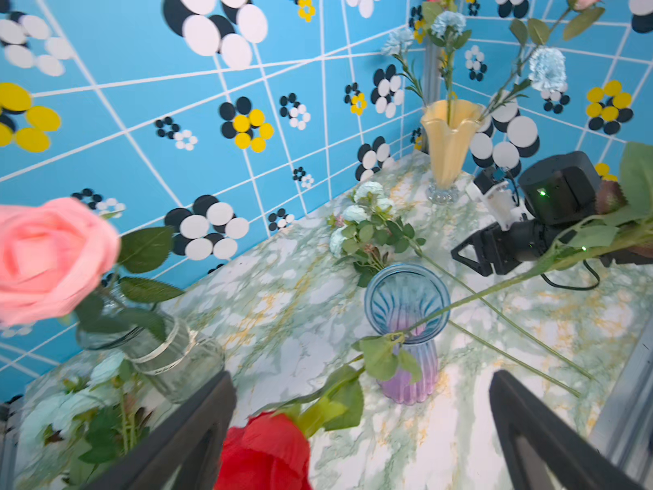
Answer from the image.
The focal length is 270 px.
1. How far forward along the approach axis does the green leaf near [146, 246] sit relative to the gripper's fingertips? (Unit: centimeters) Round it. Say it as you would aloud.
thirteen centimetres
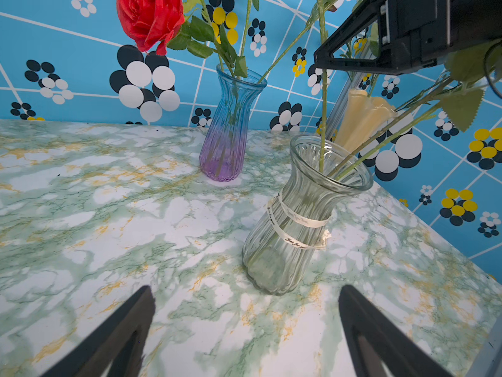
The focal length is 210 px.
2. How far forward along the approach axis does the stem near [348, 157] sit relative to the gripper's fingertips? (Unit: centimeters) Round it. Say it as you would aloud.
eighteen centimetres
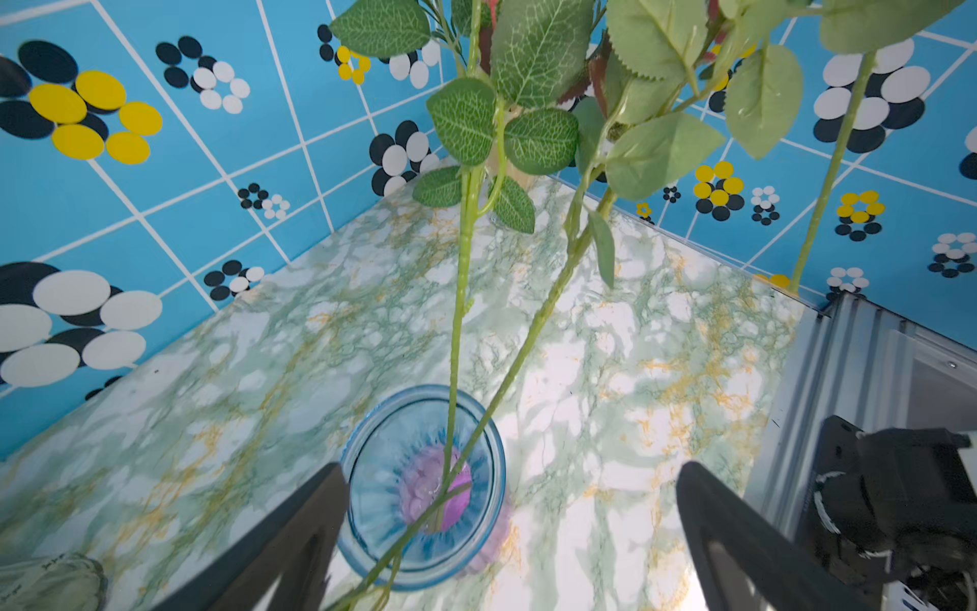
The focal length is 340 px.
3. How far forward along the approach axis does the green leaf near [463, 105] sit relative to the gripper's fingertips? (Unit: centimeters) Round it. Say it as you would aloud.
eight centimetres
